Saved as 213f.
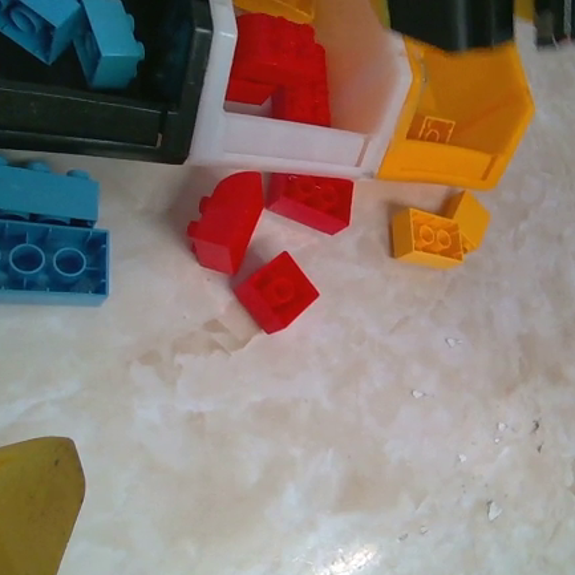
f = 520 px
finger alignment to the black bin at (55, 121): Left by 12 centimetres, then up by 3 centimetres
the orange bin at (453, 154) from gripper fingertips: 30 centimetres
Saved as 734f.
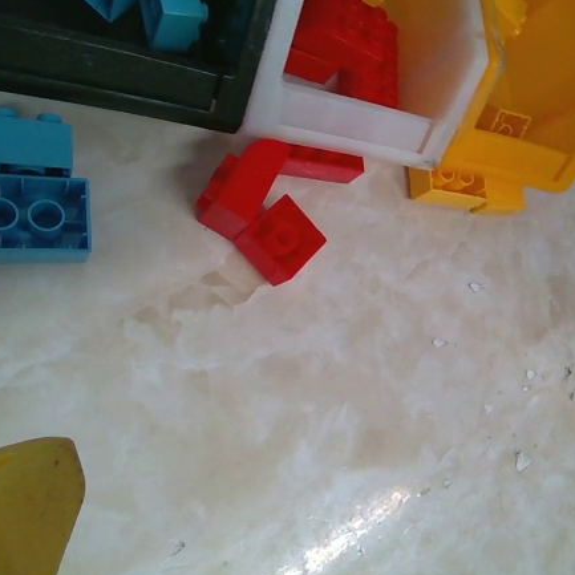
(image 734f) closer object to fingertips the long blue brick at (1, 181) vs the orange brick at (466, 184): The long blue brick
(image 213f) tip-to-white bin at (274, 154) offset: Left by 4 centimetres, then up by 1 centimetre, then forward by 22 centimetres
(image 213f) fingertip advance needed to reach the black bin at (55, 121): 16 centimetres
